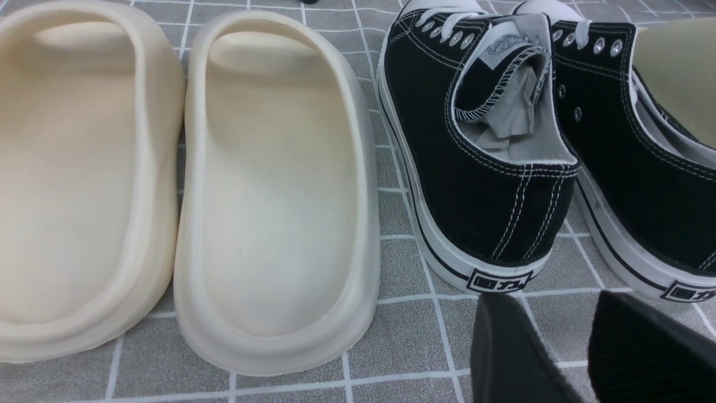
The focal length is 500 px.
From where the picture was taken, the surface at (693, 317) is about 25.7cm away.
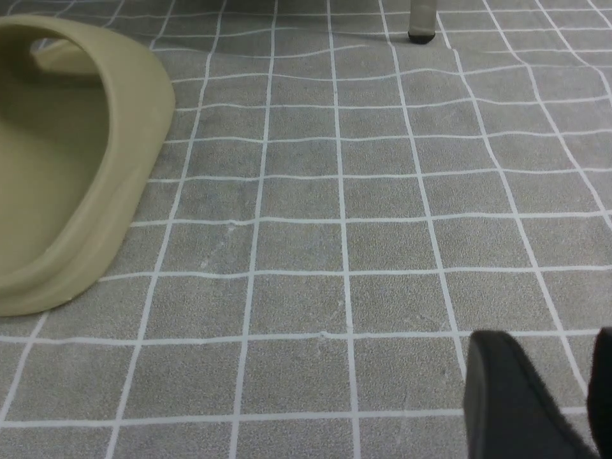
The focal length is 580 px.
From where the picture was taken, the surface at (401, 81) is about 41.5cm away.
